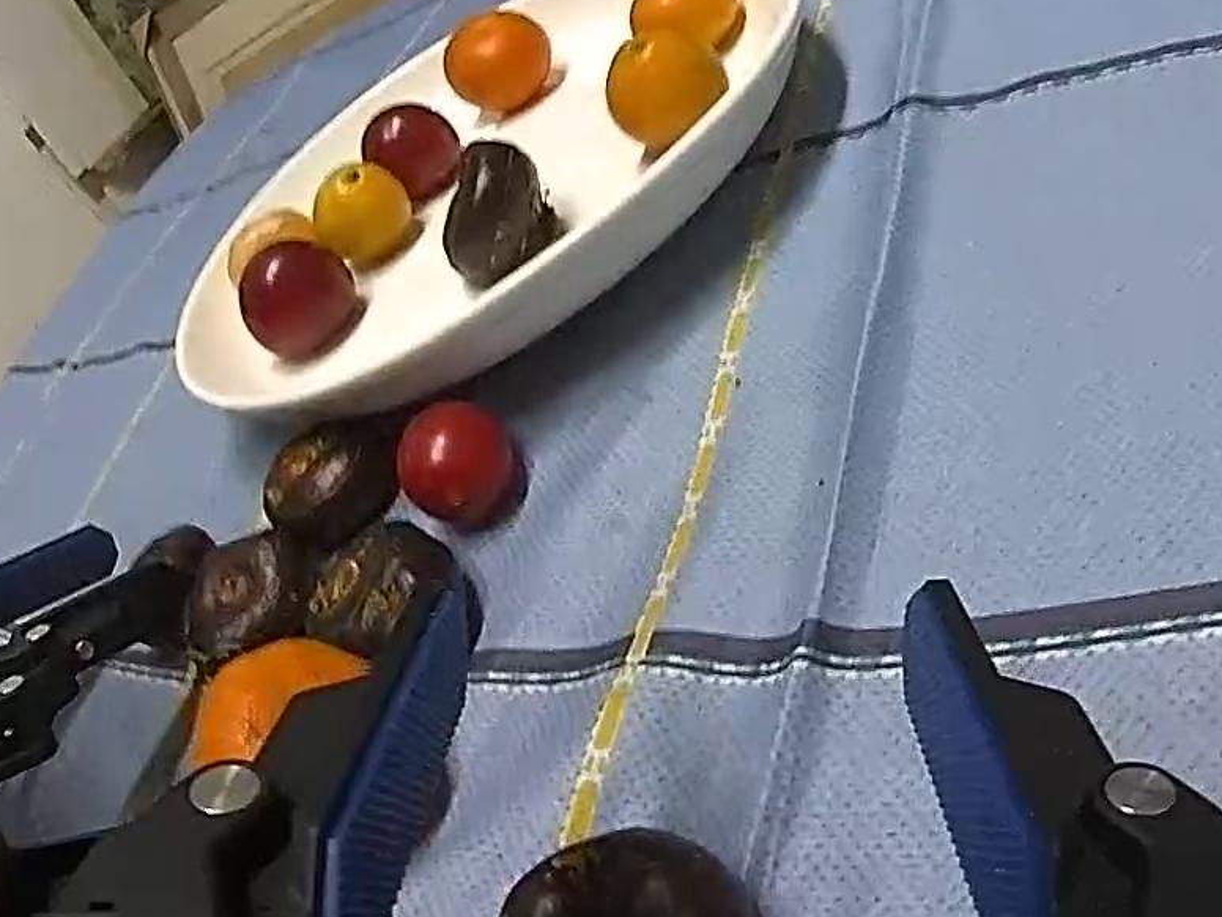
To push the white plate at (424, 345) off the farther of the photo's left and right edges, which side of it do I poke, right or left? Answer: left
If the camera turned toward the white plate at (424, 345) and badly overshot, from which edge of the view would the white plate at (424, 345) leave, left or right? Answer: right
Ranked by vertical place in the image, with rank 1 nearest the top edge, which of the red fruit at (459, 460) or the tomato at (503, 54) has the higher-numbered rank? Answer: the red fruit
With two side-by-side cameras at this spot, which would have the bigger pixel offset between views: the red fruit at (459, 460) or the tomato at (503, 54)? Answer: the red fruit
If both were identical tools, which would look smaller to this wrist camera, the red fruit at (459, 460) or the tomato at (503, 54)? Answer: the tomato
